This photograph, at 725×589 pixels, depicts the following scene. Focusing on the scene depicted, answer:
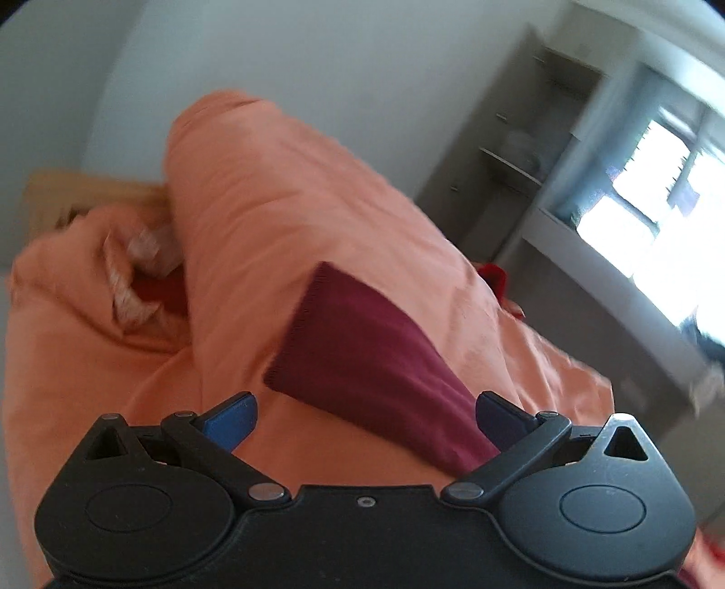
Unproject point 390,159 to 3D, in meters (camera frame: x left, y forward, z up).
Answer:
(-0.109, 1.529, 0.737)

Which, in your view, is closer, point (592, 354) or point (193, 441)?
point (193, 441)

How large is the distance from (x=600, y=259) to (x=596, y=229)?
0.734 metres

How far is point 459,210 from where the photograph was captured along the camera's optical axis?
2124 millimetres

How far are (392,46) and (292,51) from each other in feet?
1.446

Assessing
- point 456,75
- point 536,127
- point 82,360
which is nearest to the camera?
point 82,360

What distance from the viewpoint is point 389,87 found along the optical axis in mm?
1226

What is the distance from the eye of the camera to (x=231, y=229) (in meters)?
0.280

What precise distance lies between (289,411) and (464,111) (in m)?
1.839

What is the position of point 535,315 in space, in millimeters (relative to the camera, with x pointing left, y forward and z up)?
(-1128, 2103, -21)

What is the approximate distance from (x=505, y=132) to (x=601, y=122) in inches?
25.37

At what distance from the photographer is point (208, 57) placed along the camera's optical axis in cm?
74.3

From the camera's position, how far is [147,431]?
0.082 meters

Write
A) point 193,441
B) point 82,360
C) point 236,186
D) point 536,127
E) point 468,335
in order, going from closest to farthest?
1. point 193,441
2. point 82,360
3. point 236,186
4. point 468,335
5. point 536,127

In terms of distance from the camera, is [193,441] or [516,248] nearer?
[193,441]

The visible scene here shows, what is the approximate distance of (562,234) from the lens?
1.556m

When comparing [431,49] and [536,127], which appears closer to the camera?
[431,49]

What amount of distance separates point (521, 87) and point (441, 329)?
6.477 ft

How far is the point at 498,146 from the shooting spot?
185.3 centimetres

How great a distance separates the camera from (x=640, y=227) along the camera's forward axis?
1742mm

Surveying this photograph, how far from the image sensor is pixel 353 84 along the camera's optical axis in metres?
1.131

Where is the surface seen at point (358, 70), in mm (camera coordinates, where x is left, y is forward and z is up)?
(38, 1092, 945)

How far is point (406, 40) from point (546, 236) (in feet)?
3.943
